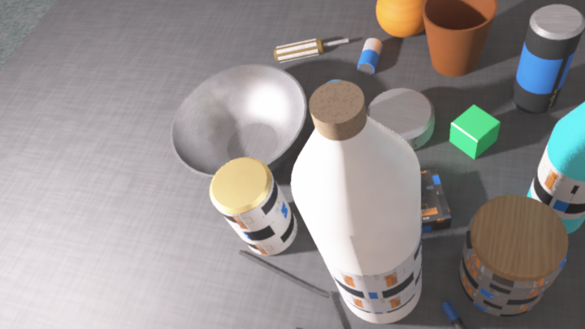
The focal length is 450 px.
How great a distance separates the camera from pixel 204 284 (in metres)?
0.547

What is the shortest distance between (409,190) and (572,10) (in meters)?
0.338

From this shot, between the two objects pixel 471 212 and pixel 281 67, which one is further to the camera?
pixel 281 67

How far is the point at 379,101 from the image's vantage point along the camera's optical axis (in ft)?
1.922

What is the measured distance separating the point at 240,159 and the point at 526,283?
29.0 cm

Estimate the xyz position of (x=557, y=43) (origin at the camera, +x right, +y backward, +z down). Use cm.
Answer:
(27.5, -45.8, -12.6)

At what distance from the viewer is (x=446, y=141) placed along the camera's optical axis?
57.1cm

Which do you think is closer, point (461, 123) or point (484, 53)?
point (461, 123)

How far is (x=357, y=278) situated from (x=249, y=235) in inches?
6.70

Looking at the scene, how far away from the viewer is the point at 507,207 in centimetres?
38.5

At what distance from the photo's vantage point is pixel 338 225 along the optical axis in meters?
0.284

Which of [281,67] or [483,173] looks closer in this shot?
[483,173]

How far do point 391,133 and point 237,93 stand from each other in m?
0.405

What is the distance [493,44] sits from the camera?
63.6 centimetres

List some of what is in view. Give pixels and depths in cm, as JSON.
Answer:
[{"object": "bowl", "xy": [240, 119], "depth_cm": 66.4}, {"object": "battery", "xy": [457, 323], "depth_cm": 44.7}, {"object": "screwdriver", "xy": [303, 49], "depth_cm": 69.3}, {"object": "jar", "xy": [512, 254], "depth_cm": 36.4}]

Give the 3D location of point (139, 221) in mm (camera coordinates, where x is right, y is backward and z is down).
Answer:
(-204, -618, 76)

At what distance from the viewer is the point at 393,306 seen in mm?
427

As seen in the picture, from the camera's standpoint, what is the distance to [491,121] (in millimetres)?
525
